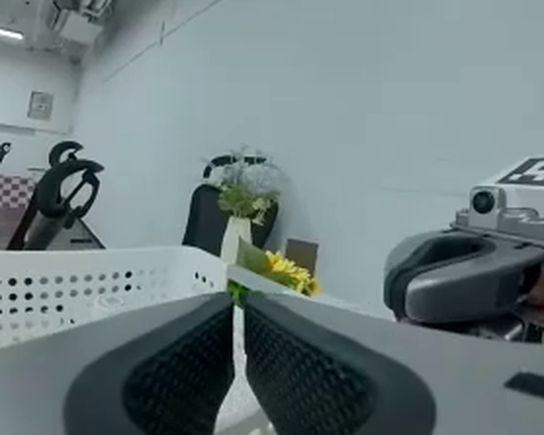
Which of the spot at pixel x=278, y=81 and the spot at pixel x=36, y=20 is at the greater distance from the camera?
The spot at pixel x=36, y=20.
What is the depth value of the spot at pixel x=398, y=339?
0.07 meters.
Compare the depth of the spot at pixel x=220, y=243 and the spot at pixel x=59, y=2. Which is farther?
The spot at pixel x=59, y=2.
What's the distance to the spot at pixel x=55, y=208 from the camera position?
0.59 meters.
I want to know how far the spot at pixel x=288, y=114 is from the camera.
1.20 meters.
